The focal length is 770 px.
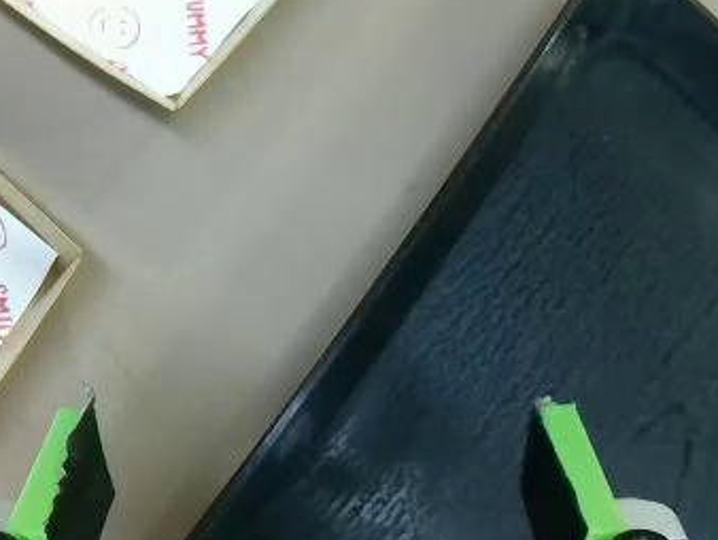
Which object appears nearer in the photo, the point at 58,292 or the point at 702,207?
the point at 58,292

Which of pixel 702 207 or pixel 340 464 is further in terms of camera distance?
pixel 702 207

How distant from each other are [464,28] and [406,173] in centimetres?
6.0

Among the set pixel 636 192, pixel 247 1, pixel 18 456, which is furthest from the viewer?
pixel 636 192

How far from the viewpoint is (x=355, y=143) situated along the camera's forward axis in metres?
0.257

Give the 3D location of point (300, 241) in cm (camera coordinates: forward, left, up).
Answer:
(25.0, 1.9, 0.9)

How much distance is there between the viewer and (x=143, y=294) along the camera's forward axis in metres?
0.240

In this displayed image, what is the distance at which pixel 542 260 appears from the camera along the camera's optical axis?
0.875ft

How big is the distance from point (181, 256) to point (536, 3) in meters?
0.162

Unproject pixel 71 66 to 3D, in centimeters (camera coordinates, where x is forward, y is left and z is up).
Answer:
(24.2, 9.7, 6.8)

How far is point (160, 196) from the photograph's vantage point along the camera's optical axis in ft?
0.800

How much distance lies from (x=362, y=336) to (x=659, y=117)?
0.493ft

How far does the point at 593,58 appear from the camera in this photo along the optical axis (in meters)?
0.281

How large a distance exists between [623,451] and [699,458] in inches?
1.43

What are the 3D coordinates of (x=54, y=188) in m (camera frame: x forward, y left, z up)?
(0.237, 0.099, 0.026)

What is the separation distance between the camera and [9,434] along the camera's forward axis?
0.228m

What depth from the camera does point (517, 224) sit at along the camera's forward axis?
0.873 ft

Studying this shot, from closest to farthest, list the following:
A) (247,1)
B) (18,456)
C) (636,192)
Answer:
(18,456), (247,1), (636,192)

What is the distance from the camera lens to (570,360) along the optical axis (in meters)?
0.265

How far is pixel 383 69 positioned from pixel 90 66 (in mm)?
101

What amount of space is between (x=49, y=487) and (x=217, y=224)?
5.68 inches

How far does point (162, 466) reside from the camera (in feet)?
0.778
